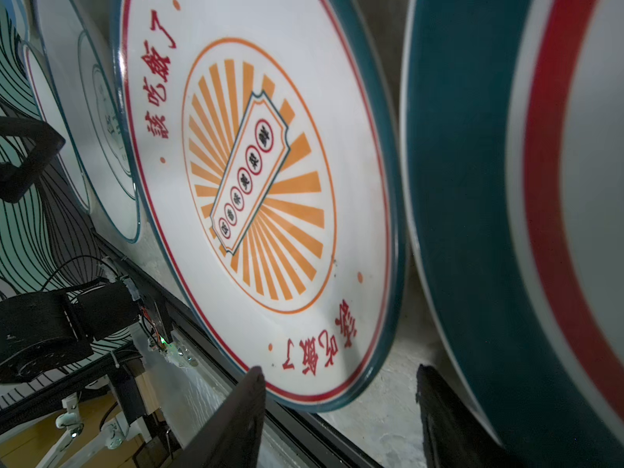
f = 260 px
From the camera's viewpoint, the closer of the point at <149, 163> and the point at <460, 429> is the point at <460, 429>.
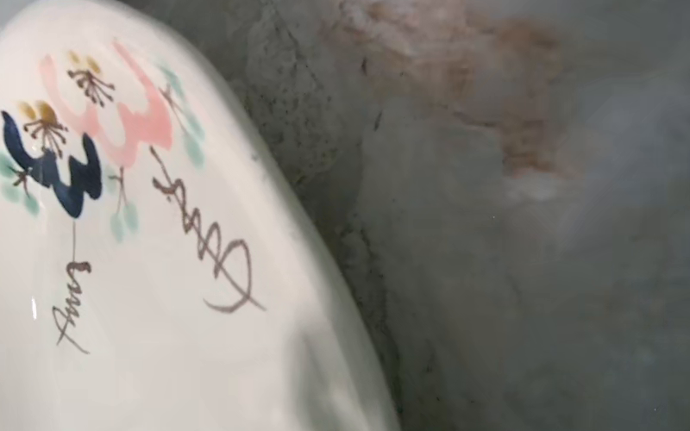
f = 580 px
From the camera's viewpoint, the closer of the point at <0, 212> and the point at <163, 302> is the point at <163, 302>.
